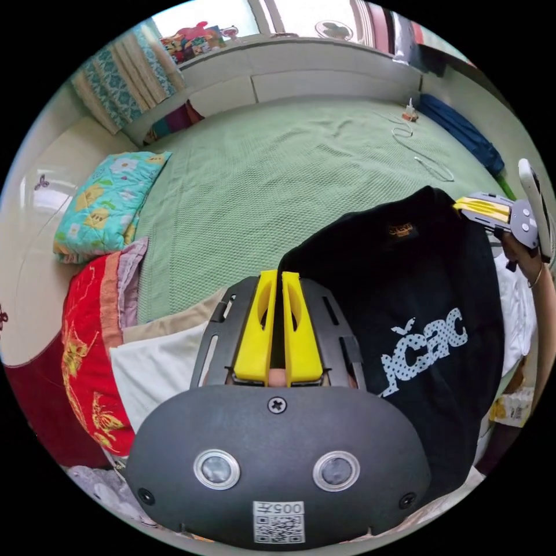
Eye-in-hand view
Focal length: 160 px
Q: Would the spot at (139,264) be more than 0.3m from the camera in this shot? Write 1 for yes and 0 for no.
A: 1
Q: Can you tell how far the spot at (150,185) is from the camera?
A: about 0.489m
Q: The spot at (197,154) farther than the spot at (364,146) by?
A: about 0.103m
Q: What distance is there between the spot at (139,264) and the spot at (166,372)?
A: about 0.355m
